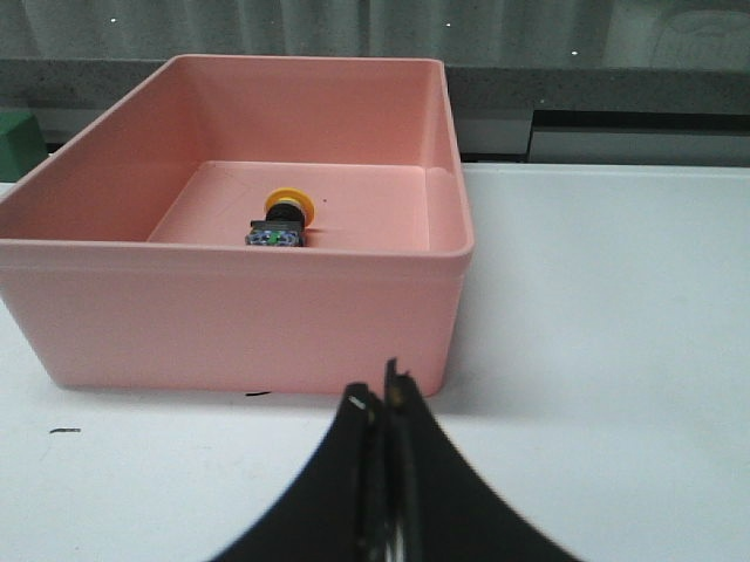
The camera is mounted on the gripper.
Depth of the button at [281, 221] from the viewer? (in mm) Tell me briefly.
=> I'd say 411 millimeters.
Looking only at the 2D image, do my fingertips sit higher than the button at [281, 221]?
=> No.
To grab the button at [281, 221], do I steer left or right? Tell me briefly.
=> For the button at [281, 221], it's left.
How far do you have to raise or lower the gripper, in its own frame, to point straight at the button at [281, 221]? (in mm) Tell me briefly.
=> You'd move 43 millimeters down.
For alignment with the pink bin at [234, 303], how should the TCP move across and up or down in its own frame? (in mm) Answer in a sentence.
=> It's 71 millimeters to the left and 45 millimeters down in the gripper's frame.
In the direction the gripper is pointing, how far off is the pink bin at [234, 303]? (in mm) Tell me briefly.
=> Estimated 160 millimeters.
